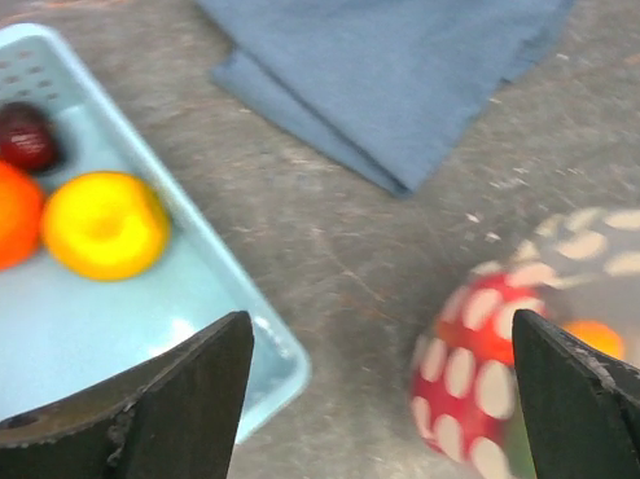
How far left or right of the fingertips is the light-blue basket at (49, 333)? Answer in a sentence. I'd say 23.5cm left.
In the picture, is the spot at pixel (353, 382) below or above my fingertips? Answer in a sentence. The spot at pixel (353, 382) appears below the fingertips in the picture.
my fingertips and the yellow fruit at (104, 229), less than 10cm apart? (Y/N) N
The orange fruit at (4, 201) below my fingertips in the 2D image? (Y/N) N.
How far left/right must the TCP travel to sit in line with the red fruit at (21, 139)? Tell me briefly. About 24.3cm left.
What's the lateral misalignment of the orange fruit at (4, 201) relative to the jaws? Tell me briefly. About 24.1cm left.
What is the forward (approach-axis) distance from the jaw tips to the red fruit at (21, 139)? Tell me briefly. 19.7cm ahead.
